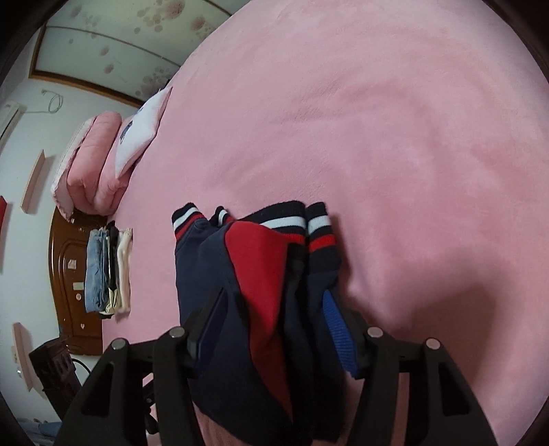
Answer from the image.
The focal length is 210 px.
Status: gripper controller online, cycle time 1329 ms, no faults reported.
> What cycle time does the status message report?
1329 ms
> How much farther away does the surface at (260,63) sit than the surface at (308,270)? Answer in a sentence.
In this image, the surface at (260,63) is behind the surface at (308,270) by roughly 12.3 cm.
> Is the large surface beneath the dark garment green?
No, it is pink.
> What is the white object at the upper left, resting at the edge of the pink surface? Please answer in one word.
Pillow
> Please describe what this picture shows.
A wide-angle view shows black gripper fingers at a bunched navy and red garment on a pink-covered bed, with pillows and a stack of folded clothes to the left.
